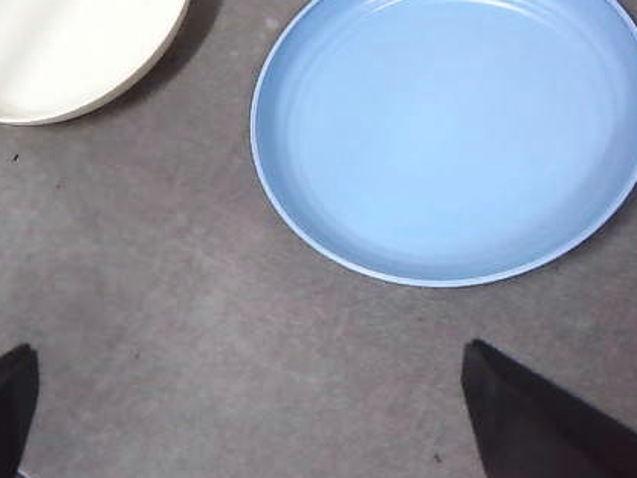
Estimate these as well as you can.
**Question:** Of the two sideways gaps around the blue plate at 457,103, is the gap to the left border the larger one?
**Answer:** yes

**Question:** Pushed sideways the short way to the frame's border, which border does the blue plate at 457,103 hit, left or right?
**Answer:** right

